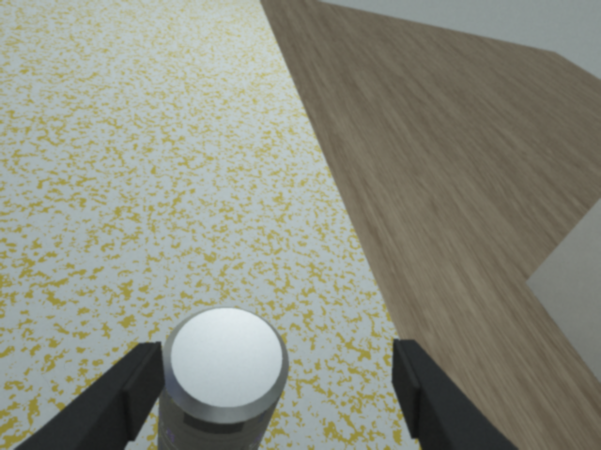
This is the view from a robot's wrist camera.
In the comparison between the can @ x=221, y=381 and the spot at x=280, y=207, the closer to the camera is the can @ x=221, y=381.
Looking at the spot at x=494, y=346 and the spot at x=522, y=284, the camera sits closer to the spot at x=494, y=346.
Going straight from the spot at x=280, y=207 to the can @ x=221, y=381 covers twelve inches.
Of the spot at x=530, y=367 and the spot at x=221, y=1, nearest the camera position is the spot at x=221, y=1.
From the lens, the spot at x=66, y=251 is about fourteen inches away.
